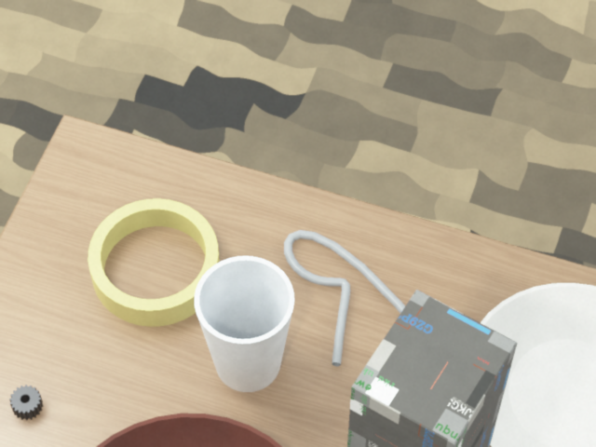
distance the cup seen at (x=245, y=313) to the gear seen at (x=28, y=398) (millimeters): 161
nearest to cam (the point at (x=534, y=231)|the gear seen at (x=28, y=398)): gear seen at (x=28, y=398)
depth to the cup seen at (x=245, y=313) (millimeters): 1066
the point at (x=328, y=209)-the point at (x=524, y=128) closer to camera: point at (x=328, y=209)
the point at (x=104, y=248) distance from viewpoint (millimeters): 1113
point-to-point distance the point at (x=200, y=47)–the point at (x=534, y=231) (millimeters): 567
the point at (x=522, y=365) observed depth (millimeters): 1075
